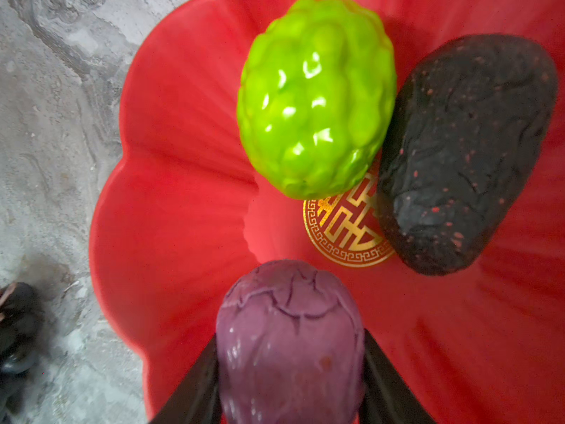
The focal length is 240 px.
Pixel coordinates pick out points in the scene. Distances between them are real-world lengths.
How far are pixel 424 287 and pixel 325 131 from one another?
9.9cm

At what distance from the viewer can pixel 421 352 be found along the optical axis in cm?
11.9

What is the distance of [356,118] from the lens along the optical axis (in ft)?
0.257

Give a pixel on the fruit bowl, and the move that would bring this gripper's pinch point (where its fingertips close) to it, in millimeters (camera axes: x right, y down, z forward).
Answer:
(183,183), offset (-55, -64, 38)

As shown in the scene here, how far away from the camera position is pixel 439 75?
0.083 m

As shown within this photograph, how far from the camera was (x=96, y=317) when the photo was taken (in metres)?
0.175

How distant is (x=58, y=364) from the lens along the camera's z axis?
7.09 inches

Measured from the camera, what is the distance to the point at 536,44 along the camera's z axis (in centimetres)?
7.8

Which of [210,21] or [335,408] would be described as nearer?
[335,408]

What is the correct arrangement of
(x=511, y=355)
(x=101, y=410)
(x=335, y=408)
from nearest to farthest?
(x=335, y=408)
(x=511, y=355)
(x=101, y=410)

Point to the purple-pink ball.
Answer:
[288, 341]

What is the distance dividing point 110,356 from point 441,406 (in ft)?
0.666

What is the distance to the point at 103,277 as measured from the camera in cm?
11.4

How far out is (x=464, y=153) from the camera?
0.260 feet

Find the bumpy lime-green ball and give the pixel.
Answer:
(316, 99)

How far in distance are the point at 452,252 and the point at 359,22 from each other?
0.081 m

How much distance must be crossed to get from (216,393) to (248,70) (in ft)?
0.354

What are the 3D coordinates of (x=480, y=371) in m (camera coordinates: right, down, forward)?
(0.089, 0.067, 0.105)

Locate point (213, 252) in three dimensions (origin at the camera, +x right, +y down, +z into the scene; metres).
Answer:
(-0.040, 0.022, 0.141)

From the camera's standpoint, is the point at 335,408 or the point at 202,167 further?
the point at 202,167
